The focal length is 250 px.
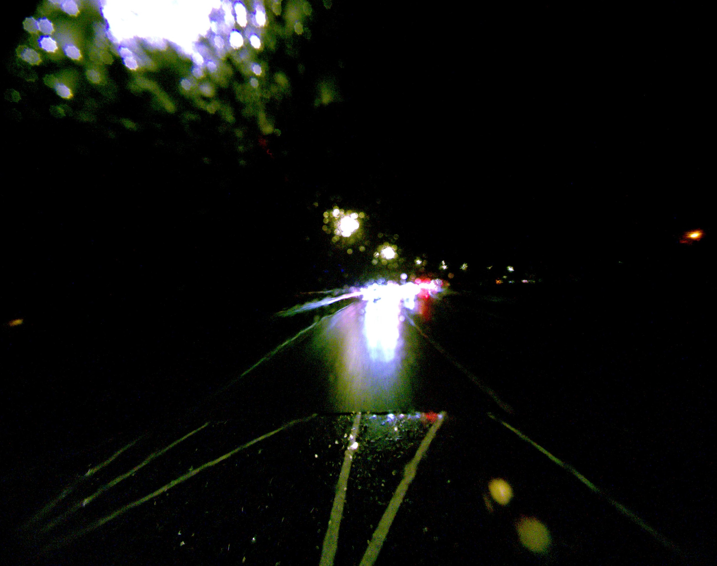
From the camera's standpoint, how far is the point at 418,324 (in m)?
10.1

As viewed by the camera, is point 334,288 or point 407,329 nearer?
point 407,329

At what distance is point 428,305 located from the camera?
17883 millimetres

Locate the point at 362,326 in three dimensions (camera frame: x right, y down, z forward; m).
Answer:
(0.10, 1.64, 10.18)

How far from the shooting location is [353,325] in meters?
10.2

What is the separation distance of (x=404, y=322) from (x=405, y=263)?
28.7 ft

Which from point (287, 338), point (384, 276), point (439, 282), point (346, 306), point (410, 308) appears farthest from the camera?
point (439, 282)

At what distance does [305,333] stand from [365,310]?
7374mm

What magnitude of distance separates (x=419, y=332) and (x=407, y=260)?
6.67m

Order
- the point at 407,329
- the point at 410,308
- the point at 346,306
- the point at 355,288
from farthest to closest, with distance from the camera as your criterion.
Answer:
1. the point at 355,288
2. the point at 346,306
3. the point at 410,308
4. the point at 407,329

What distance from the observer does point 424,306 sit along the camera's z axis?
17121mm

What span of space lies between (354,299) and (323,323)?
538 inches

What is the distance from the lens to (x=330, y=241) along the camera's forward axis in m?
29.9

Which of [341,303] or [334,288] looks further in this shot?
[334,288]

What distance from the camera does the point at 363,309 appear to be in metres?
16.8

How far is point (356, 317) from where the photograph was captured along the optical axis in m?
12.5

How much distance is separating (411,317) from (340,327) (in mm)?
3831

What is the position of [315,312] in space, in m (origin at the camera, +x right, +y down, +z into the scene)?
(-2.33, 1.44, 13.30)

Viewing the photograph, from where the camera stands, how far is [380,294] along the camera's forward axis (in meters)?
24.3

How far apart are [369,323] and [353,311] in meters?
5.20

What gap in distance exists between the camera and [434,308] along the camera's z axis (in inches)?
622

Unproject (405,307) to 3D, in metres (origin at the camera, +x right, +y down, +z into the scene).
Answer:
(3.06, 1.44, 17.03)

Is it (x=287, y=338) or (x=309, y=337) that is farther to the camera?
(x=309, y=337)
